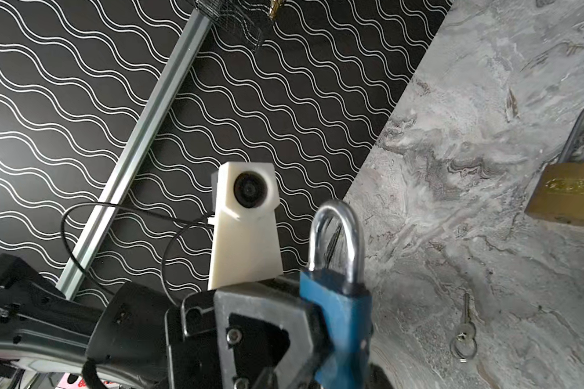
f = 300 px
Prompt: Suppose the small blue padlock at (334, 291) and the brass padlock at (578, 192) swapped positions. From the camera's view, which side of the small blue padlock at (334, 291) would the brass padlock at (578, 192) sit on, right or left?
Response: left

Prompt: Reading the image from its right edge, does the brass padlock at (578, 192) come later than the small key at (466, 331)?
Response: no

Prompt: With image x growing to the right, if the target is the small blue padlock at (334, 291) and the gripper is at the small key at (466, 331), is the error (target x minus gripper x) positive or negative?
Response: negative

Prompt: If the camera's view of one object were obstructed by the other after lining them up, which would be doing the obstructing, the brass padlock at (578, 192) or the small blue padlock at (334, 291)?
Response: the small blue padlock

